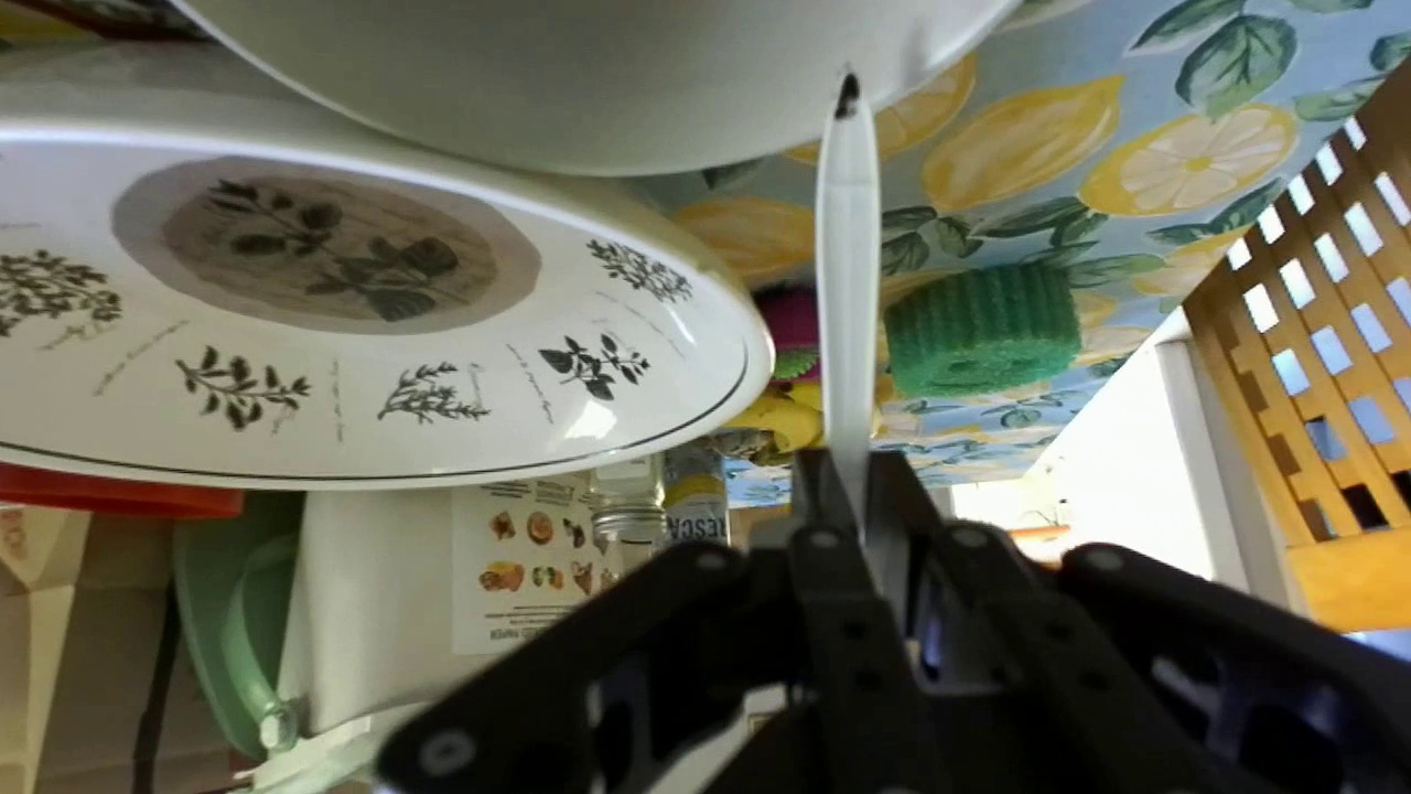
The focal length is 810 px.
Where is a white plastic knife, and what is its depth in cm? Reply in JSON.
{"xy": [849, 253], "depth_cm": 15.0}
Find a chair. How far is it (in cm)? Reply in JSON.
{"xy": [1323, 330], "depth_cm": 64.5}
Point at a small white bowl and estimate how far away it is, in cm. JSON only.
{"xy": [596, 77], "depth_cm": 17.0}
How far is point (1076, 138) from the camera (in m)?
0.29
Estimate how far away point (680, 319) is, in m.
0.31
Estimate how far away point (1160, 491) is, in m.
2.91
